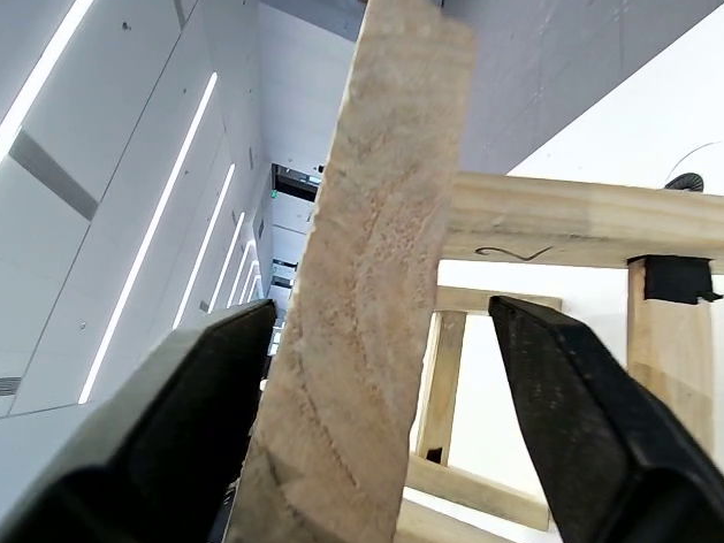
As seen in the photo, which lies farther from the camera: the point at (585,252) or the point at (388,428)? Tell me briefly.
Answer:
The point at (585,252) sits farther back.
I need the actual distance from the point at (681,259) to the point at (685,350), not the on-screen one. [mm] Tell me briefly.
Answer:
Estimated: 30 mm.
Check which of the point at (260,413) and the point at (685,350) is farther from the camera. Tell me briefly.
Answer:
the point at (685,350)
Estimate the distance from the camera to the point at (585,128). [mm] Tell me briefly.
Answer:
Close to 343 mm.
distance camera the point at (653,297)
[mm] Tell me briefly.
Answer:
That's 109 mm.
Estimate how far the point at (260,413) lies from the point at (585,128) in the physical scene. [mm] Tell me briefly.
Answer:
roughly 401 mm
